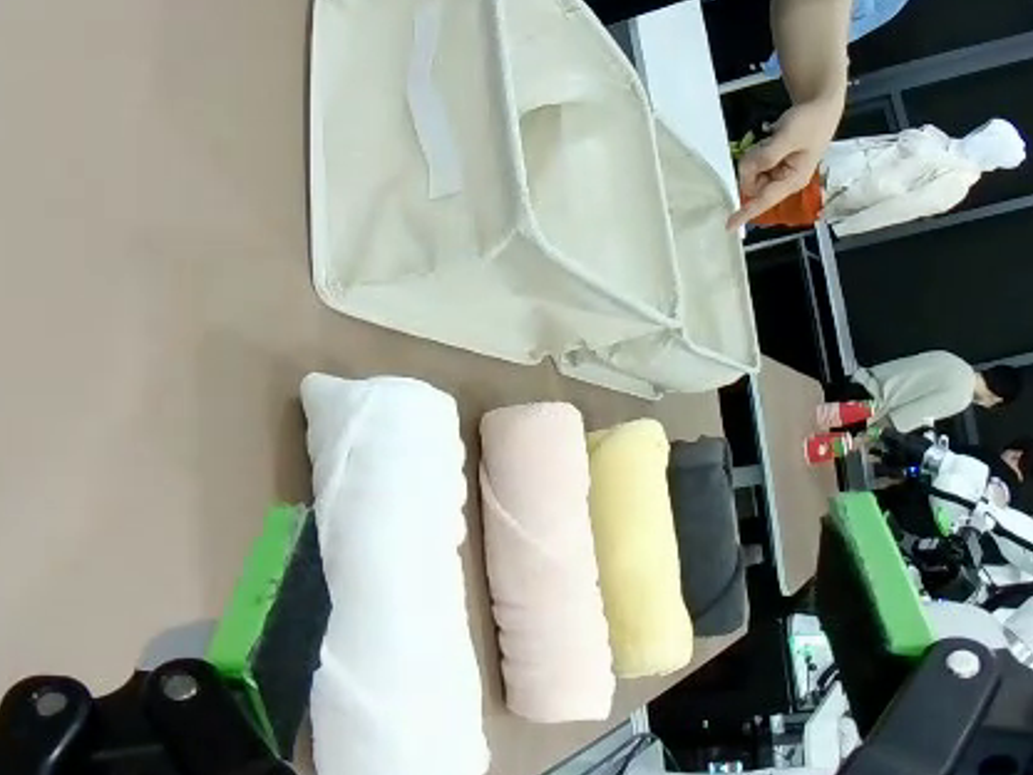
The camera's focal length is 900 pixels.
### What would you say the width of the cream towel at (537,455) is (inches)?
The cream towel at (537,455): about 2.8in.

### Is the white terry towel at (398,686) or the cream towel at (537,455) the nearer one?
Pretty sure it's the white terry towel.

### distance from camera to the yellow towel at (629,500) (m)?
It's about 0.707m away.

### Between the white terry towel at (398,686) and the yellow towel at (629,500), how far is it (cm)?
Around 36.3cm, point to point.

